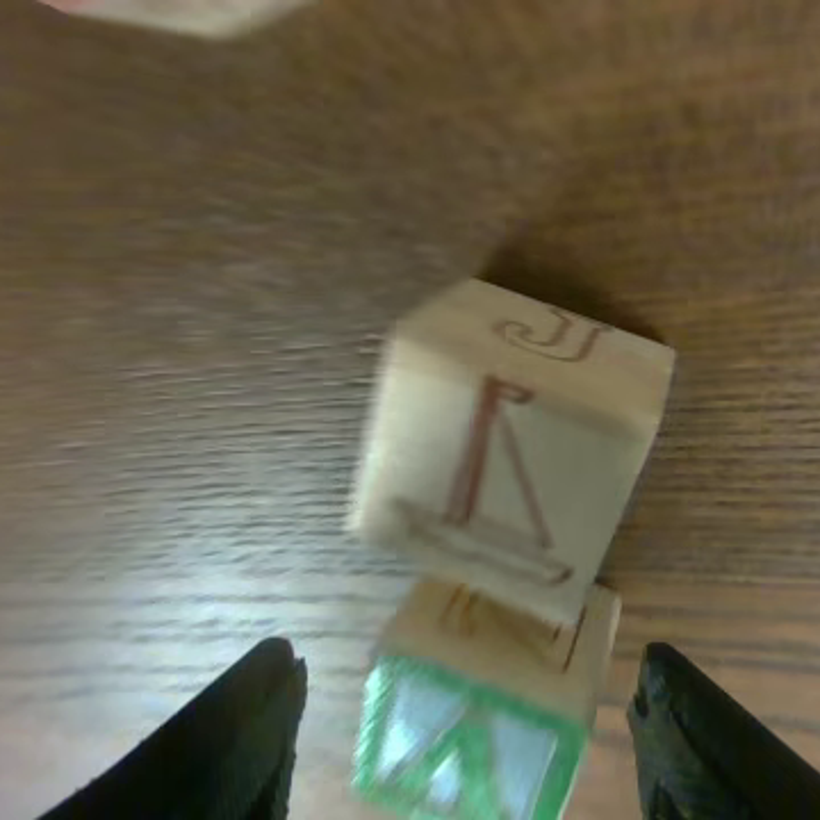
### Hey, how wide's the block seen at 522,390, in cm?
About 2.9 cm across.

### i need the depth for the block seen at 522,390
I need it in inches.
It's roughly 3.1 in from the lens.

